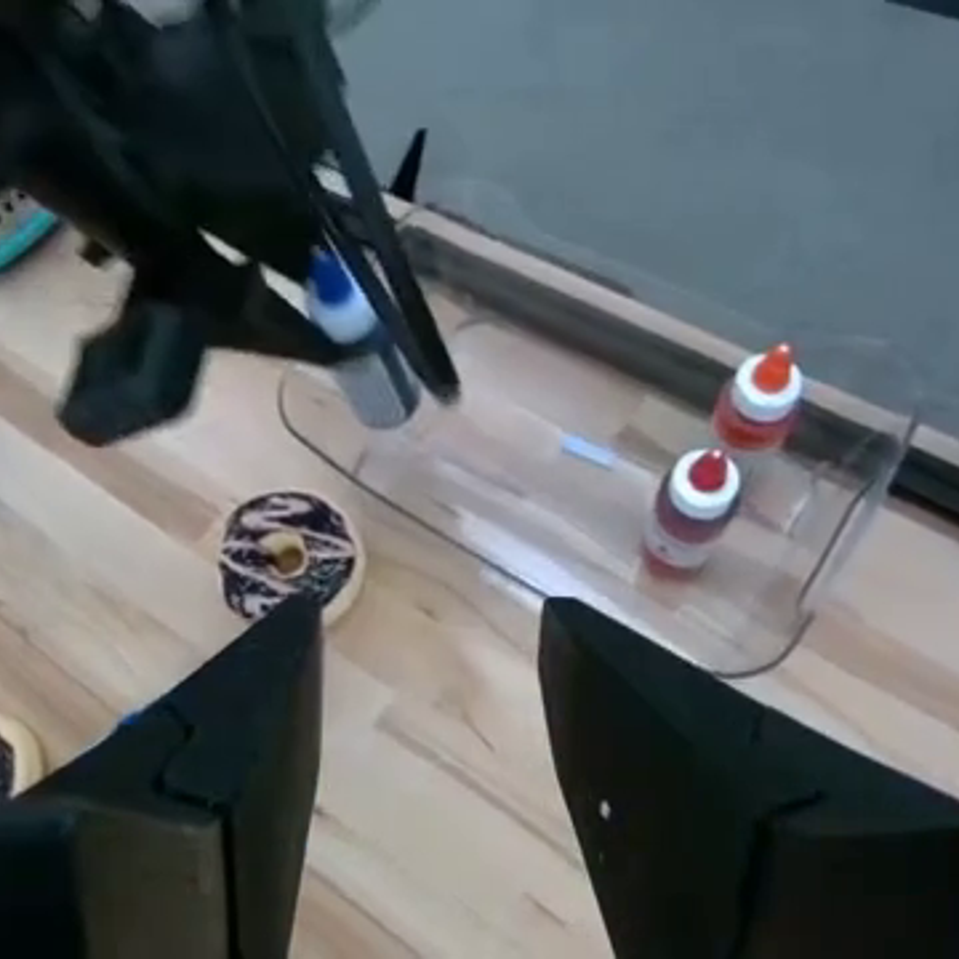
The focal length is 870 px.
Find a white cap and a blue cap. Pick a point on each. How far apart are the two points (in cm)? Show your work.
White cap: pixel (704, 504), depth ≈ 36.6 cm
Blue cap: pixel (331, 278), depth ≈ 33.8 cm
Difference in the image plane ≈ 18.1 cm
Depth difference = 36.6 − 33.8 = 2.8 cm
Total distance = √(difference in the image plane² + depth difference²) = √(18.1² + 2.8²) = 18.3 cm
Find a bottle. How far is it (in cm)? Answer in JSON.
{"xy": [371, 376], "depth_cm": 38.0}
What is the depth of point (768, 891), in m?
0.06
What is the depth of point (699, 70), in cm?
171.5
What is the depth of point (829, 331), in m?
1.44
